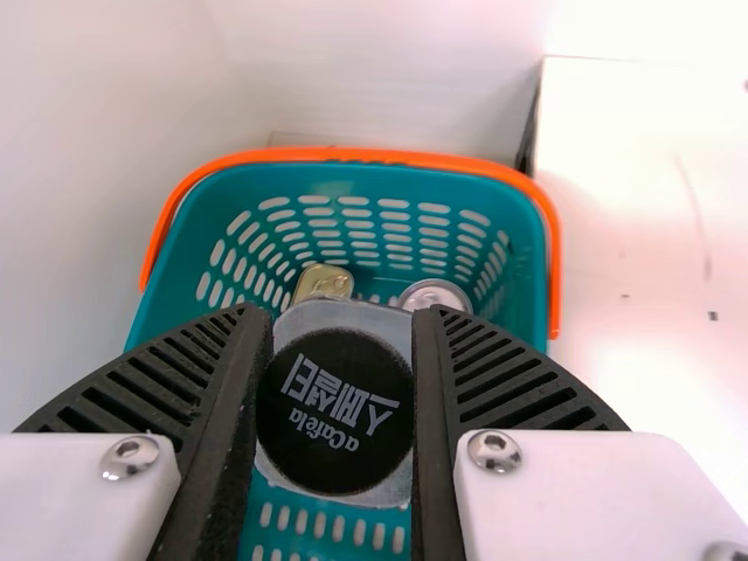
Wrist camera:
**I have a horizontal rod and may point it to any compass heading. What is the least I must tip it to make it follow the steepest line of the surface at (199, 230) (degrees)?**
85°

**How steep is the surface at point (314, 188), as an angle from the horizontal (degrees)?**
84°

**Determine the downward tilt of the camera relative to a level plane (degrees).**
70°

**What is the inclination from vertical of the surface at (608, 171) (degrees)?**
90°

